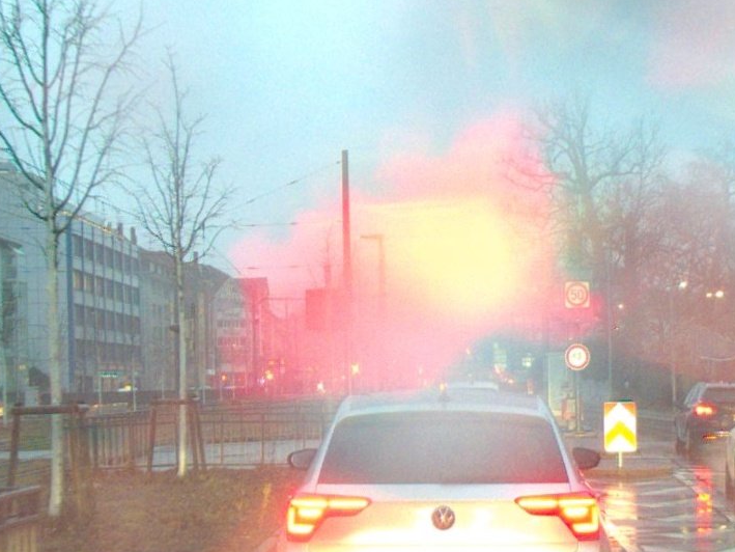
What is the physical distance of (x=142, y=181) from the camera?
24.2 feet

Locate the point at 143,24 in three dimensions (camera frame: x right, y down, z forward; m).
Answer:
(-0.95, -1.02, 7.34)

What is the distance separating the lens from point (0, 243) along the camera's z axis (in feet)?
23.8

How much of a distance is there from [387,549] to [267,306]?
125cm

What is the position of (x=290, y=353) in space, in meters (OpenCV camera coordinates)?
(-0.35, 0.34, 7.75)

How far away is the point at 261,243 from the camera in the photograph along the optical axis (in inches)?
289

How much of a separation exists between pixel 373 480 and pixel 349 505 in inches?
6.7

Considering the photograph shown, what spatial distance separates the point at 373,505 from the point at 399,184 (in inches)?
56.5

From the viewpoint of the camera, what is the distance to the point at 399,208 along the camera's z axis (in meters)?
7.73

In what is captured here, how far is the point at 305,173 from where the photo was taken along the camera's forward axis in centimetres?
757

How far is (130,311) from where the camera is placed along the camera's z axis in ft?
24.2

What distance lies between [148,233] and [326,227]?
0.78 metres

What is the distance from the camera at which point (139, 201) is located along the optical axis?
23.9ft

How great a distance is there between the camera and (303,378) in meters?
7.74

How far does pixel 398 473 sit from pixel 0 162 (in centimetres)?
222

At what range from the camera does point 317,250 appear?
7.56m

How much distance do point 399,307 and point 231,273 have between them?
0.91m

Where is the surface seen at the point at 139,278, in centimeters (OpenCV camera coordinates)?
(-97, 1, 728)
